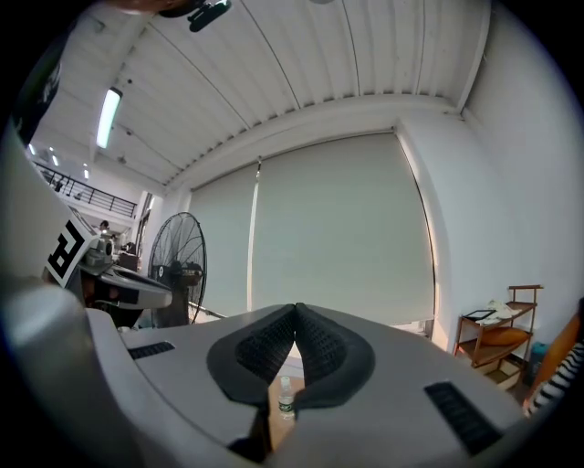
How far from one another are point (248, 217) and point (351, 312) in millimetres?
1578

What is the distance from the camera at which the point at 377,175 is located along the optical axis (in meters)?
1.269

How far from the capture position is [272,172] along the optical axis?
1.788 meters

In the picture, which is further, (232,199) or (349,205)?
(232,199)

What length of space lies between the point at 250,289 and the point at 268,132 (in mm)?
2008

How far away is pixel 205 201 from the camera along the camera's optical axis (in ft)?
7.387

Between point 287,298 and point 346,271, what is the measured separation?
0.634m

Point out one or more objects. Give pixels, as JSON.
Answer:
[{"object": "small water bottle", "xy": [285, 399]}]

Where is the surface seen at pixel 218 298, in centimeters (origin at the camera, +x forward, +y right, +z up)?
(163.9, -102.5, -87.4)

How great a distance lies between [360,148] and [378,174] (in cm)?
41.7

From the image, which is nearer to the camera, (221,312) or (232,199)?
(221,312)

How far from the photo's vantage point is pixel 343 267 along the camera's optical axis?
1.202 meters

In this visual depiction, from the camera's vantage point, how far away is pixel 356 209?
1.277m

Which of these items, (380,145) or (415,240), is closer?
(415,240)

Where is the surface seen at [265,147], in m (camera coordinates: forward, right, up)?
(1.789, -0.422, 1.243)

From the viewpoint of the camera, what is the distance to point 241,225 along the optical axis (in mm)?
1761

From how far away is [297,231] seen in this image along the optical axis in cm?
144.6

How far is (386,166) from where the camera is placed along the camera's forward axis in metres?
1.248
